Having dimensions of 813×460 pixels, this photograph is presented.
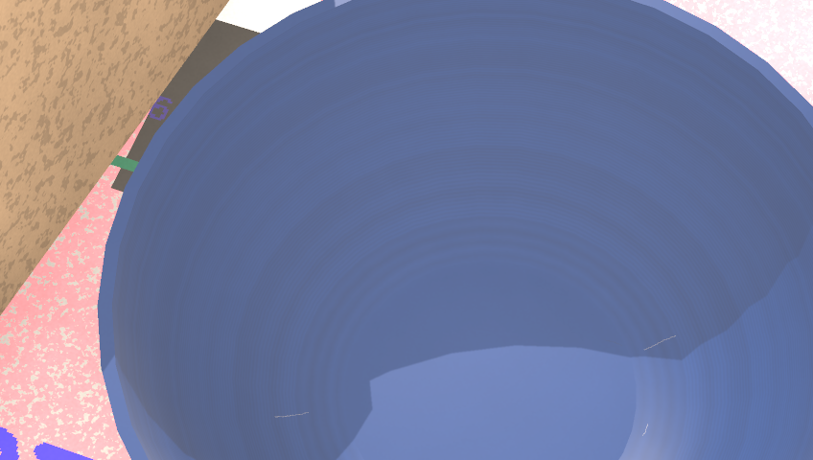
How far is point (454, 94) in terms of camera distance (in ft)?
1.52

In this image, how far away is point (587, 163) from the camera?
1.524ft

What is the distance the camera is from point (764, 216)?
442 mm

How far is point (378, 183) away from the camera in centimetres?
46.6

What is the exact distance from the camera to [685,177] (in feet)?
1.49

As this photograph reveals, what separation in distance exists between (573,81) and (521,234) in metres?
0.04

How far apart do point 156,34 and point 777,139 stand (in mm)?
150

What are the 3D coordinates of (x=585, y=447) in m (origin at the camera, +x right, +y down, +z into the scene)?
(0.040, 0.049, 0.444)

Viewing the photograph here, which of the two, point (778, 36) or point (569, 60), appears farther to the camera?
point (778, 36)

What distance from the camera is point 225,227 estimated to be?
44.6 centimetres

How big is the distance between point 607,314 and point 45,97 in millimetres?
137

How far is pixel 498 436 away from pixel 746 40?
12.7cm

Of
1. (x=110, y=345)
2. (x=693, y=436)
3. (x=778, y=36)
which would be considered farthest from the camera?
(x=778, y=36)

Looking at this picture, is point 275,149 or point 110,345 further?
point 275,149

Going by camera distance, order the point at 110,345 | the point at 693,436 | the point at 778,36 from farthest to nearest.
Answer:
the point at 778,36
the point at 693,436
the point at 110,345

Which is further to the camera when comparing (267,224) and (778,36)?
(778,36)

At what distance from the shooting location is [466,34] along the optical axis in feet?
1.49

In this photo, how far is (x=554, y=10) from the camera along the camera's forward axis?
449mm

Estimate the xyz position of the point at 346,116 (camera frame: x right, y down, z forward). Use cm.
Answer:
(-1.4, -2.6, 45.8)

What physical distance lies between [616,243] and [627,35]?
5.0cm

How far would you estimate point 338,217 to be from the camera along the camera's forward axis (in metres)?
0.46

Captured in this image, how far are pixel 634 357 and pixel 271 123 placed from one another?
0.323ft

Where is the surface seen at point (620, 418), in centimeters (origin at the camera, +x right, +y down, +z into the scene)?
(4.8, 4.2, 44.7)
